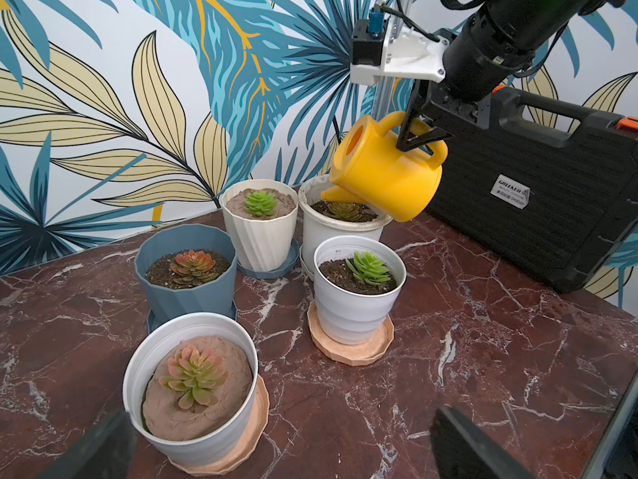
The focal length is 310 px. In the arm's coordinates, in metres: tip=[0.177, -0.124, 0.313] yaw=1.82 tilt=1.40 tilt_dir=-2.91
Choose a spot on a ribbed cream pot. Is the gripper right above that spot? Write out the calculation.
Ribbed cream pot: at (259, 236)
Where the gripper would land: below the image
Offset right in the image ~ -0.018 m
Offset up in the image ~ 0.378 m
Image right, in the arm's axes = (cos(yaw), sin(yaw)) = (cos(1.82), sin(1.82)) = (-0.247, 0.969)
Image up, in the arm's axes = (-sin(yaw), cos(yaw)) = (-0.969, -0.247)
Move = offset right * image right + offset up * image up = -0.018 * (-0.247, 0.969) + 0.378 * (-0.969, -0.247) = (-0.362, -0.111) m
Goal = tip + move = (0.177, -0.124) + (-0.362, -0.111) = (-0.185, -0.235) m
Distance to move = sqrt((-0.362)**2 + (-0.111)**2) = 0.379 m
Lined up (within 0.02 m)? 0.379 >= 0.02, so no
